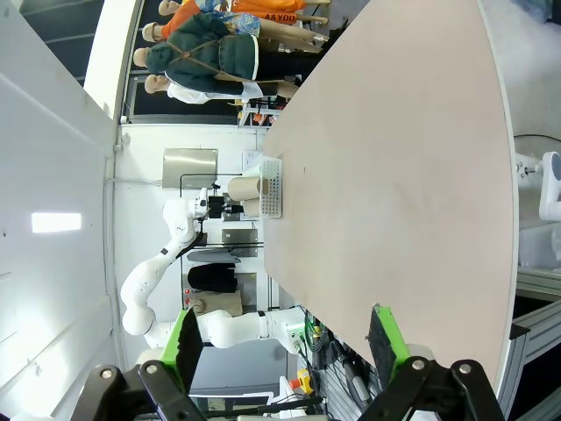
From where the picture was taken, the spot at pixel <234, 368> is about 4.2 metres away.
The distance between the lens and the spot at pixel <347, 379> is 0.7 metres.
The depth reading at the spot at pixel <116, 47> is 3.6 metres.
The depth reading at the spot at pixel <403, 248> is 0.4 metres.
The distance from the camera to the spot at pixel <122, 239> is 3.9 metres.
